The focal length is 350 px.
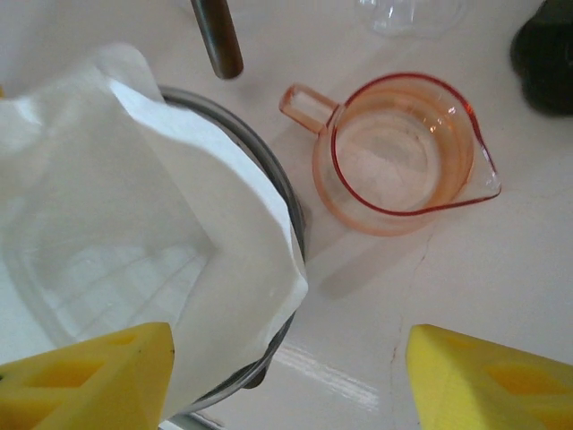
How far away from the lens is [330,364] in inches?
10.64

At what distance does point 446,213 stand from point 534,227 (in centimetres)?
6.1

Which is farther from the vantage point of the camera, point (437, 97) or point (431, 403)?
point (437, 97)

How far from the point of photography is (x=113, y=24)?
0.969 ft

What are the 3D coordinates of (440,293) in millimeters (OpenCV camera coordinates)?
(115, 58, 259)

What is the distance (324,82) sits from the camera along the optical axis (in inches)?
10.69

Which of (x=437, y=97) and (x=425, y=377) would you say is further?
(x=437, y=97)

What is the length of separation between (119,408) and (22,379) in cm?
1.8

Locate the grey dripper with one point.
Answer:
(279, 192)

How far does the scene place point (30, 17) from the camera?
0.306 meters

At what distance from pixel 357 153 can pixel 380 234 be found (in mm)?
63

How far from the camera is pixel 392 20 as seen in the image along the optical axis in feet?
0.867

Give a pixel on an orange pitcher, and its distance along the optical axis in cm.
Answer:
(403, 152), 26.3 cm

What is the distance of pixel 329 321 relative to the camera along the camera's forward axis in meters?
0.271

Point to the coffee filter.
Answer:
(135,225)

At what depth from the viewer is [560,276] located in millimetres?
248

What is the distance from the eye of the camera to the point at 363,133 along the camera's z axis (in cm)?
26.7

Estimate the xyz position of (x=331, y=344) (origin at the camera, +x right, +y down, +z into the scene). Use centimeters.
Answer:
(3.6, 10.0, 27.0)

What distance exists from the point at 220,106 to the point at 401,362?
240 mm

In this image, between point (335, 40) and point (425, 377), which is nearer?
point (425, 377)
